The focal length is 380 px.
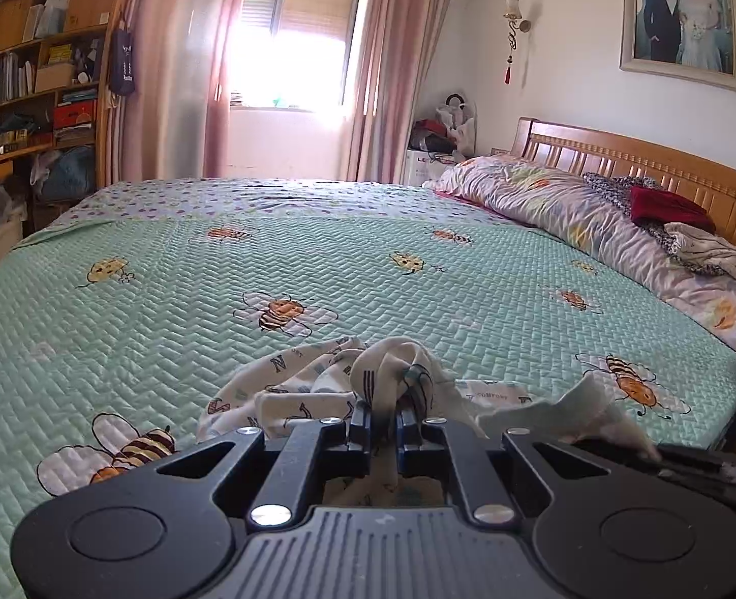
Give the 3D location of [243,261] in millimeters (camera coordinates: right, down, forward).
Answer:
(-223, -69, 658)

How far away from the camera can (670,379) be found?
45.3 centimetres

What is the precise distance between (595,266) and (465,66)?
7.407 feet

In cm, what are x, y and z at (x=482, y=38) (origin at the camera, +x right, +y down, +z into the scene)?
(82.1, -195.0, 225.1)

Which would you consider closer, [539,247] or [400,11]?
[539,247]

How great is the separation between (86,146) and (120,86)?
0.391 m

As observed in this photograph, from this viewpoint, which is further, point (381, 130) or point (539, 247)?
point (381, 130)

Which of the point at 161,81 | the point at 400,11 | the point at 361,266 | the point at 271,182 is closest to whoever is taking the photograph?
the point at 361,266

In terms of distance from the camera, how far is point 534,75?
76.07 inches

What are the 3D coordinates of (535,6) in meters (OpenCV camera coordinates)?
(1.067, -1.952, 1.769)

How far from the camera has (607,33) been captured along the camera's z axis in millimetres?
1363

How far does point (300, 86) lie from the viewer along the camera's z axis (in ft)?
8.494

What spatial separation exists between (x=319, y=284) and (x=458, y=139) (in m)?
2.327

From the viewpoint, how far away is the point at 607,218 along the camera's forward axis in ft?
3.389

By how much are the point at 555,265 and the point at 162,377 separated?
92.3cm

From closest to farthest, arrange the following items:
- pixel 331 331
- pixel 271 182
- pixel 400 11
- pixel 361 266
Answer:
1. pixel 331 331
2. pixel 361 266
3. pixel 271 182
4. pixel 400 11

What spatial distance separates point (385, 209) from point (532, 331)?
2.760ft

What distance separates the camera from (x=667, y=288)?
814 millimetres

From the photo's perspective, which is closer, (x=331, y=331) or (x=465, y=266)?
(x=331, y=331)

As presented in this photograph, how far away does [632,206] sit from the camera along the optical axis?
94.0 cm

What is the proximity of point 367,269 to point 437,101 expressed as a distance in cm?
241.5

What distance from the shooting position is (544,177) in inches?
56.60

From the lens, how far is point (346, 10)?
2627 millimetres
